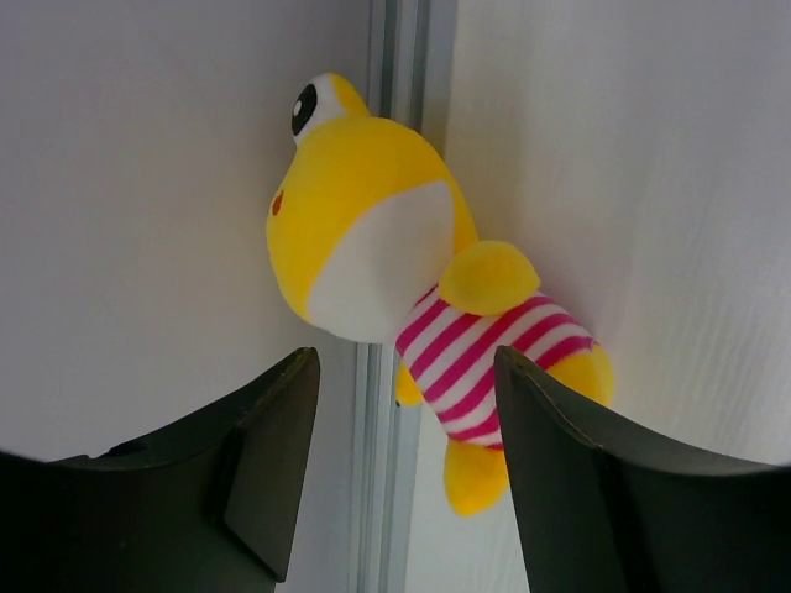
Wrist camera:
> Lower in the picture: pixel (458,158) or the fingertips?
The fingertips.
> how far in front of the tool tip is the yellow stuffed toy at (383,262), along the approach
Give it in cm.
5.2 cm.
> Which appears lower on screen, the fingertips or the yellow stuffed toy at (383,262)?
The fingertips.
